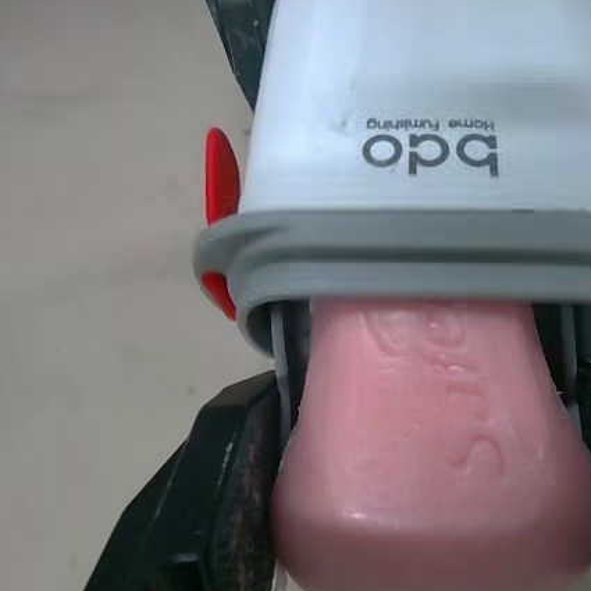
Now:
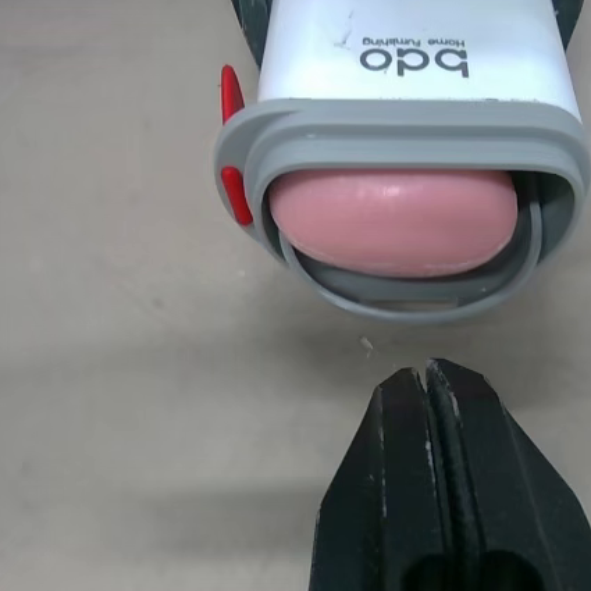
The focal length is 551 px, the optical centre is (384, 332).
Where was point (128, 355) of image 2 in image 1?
[160, 425]
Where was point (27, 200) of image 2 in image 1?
[50, 253]
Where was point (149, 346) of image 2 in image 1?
[180, 416]
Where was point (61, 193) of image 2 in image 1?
[84, 244]
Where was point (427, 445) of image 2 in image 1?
on the gripper
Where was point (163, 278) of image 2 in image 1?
[191, 340]
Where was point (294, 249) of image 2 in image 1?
moved
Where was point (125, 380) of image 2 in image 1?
[158, 452]
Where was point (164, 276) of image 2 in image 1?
[192, 336]
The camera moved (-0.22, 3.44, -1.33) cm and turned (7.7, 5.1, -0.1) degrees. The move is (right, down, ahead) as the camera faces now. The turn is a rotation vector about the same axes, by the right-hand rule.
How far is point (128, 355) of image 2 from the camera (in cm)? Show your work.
Match in image 1: (160, 425)
Lens distortion: small
With the camera's turn undone = (160, 425) rotated by (-7.7, -5.1, 0.1) degrees = (91, 509)
Shift in y = 509 - 355 = 154 px
Pixels from centre = 509 - 332 = 177 px
Depth = (focal length * move down - pixels from centre * move ahead) / shift = (551 * 3.44 - 177 * (-1.33)) / 154 = (1895.44 - (-235.41)) / 154 = 2130.85 / 154 = 13.8 cm
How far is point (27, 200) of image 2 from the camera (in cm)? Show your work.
Match in image 1: (50, 253)
Lens distortion: too large to triangulate
Depth by eye: about 15.1 cm
